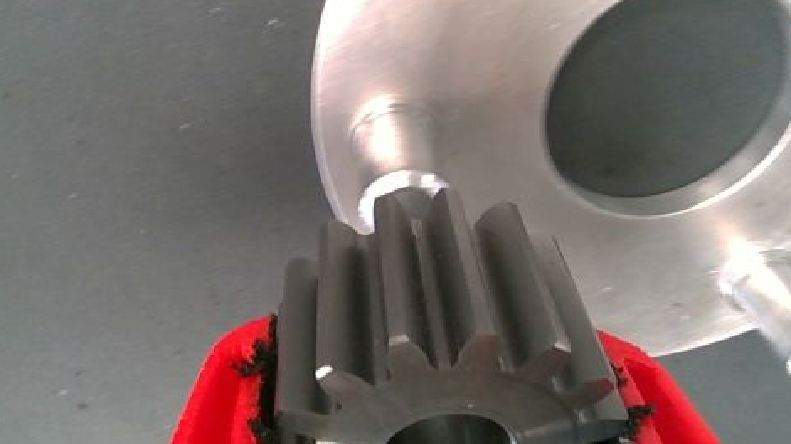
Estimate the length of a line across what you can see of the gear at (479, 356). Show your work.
Real size ≈ 3.7 cm
Edge pixels: (278, 383), (598, 341)
Apparent size = sqrt((598 - 278)^2 + (383 - 341)^2) = 323 px
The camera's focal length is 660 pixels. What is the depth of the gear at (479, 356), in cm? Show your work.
Distance = focal length * real size / apparent size = 660 * 3.7 / 323 = 7.6 cm
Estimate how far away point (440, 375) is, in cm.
7.0
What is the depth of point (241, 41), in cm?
12.2
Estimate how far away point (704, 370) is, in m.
0.17
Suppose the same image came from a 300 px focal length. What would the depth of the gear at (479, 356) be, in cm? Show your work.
Distance = focal length * real size / apparent size = 300 * 3.7 / 323 = 3.4 cm
